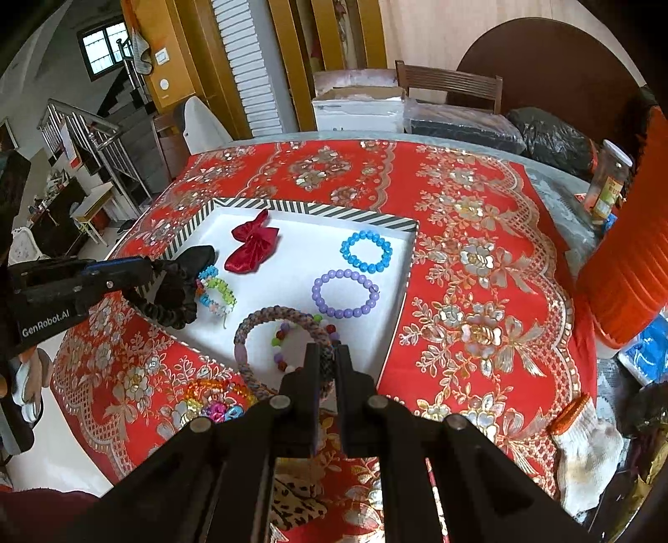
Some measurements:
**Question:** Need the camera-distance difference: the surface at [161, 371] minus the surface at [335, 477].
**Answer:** 8.2 cm farther.

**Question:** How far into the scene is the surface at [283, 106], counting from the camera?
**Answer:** Close to 101.2 cm.

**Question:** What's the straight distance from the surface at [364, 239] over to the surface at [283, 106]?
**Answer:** Roughly 109.6 cm in a straight line.

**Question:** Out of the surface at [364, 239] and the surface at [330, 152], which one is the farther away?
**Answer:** The surface at [330, 152].

